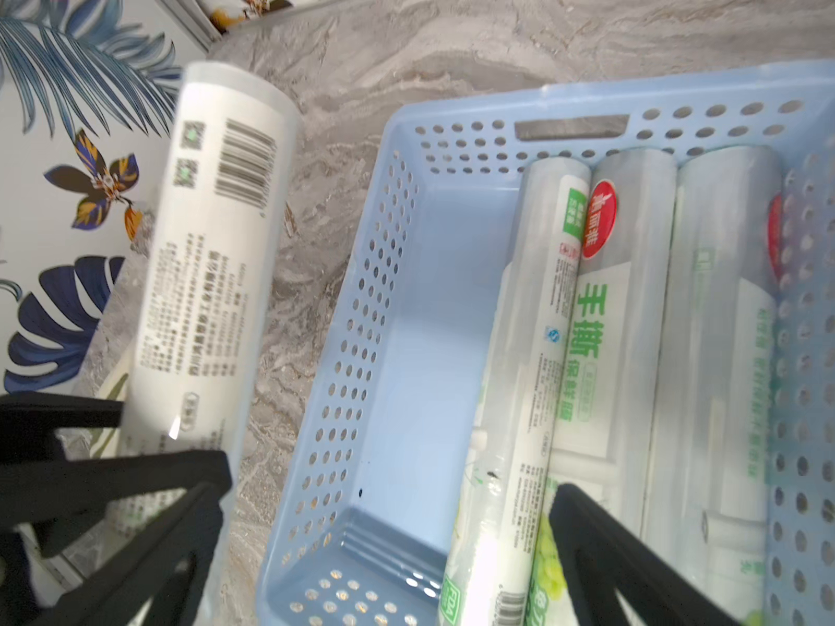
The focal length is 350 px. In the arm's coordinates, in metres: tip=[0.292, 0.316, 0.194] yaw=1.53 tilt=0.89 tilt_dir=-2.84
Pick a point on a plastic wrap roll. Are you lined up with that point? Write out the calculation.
Plastic wrap roll: pixel (486, 581)
Going straight down, the gripper lands at: (479, 476)
Offset right in the picture: about -0.001 m
Offset up in the picture: about -0.052 m
Picture right, in the arm's axes = (cos(yaw), sin(yaw)) = (cos(1.53), sin(1.53)) = (0.041, 0.999)
Picture up, in the arm's axes = (-sin(yaw), cos(yaw)) = (-0.999, 0.041)
Move = offset right * picture right + offset up * picture up = -0.001 * (0.041, 0.999) + (-0.052) * (-0.999, 0.041) = (0.052, -0.003) m
Goal = tip + move = (0.292, 0.316) + (0.052, -0.003) = (0.344, 0.313) m
Length of the move = sqrt(0.052^2 + (-0.003)^2) = 0.052 m
Lined up (within 0.02 m)? 0.052 >= 0.02, so no
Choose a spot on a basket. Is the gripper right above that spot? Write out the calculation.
Basket: pixel (358, 549)
Going straight down, the gripper lands at: (479, 476)
Offset right in the picture: about -0.105 m
Offset up in the picture: about -0.054 m
Picture right, in the arm's axes = (cos(yaw), sin(yaw)) = (cos(1.53), sin(1.53)) = (0.041, 0.999)
Picture up, in the arm's axes = (-sin(yaw), cos(yaw)) = (-0.999, 0.041)
Move = offset right * picture right + offset up * picture up = -0.105 * (0.041, 0.999) + (-0.054) * (-0.999, 0.041) = (0.050, -0.107) m
Goal = tip + move = (0.292, 0.316) + (0.050, -0.107) = (0.342, 0.209) m
Length of the move = sqrt(0.050^2 + (-0.107)^2) = 0.118 m
Lined up (within 0.02 m)? 0.118 >= 0.02, so no
